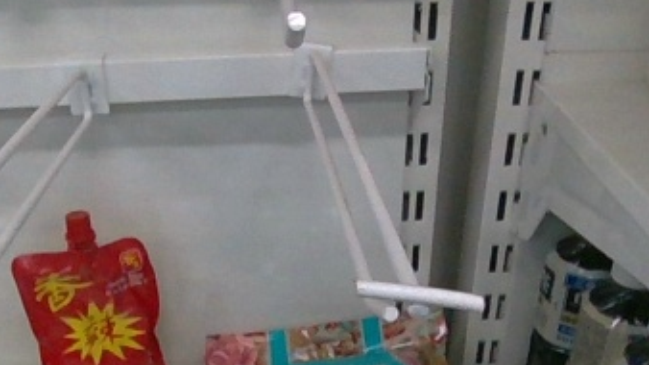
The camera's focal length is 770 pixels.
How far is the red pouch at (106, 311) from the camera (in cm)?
55.1
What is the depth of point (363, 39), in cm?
52.8
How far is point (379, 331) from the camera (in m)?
0.63
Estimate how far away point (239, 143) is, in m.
0.56
